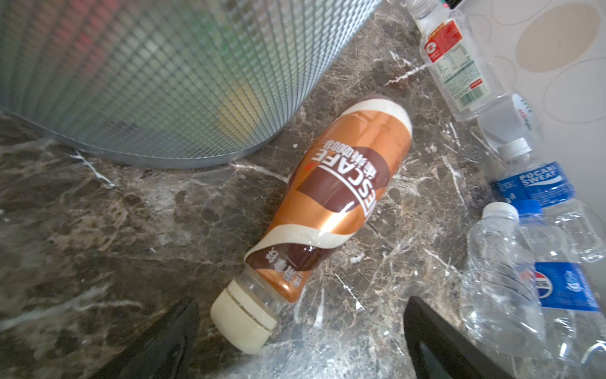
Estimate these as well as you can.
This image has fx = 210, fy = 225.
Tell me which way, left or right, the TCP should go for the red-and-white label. Right.
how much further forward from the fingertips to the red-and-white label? Roughly 267 millimetres.
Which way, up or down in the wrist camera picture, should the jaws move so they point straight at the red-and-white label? Up.
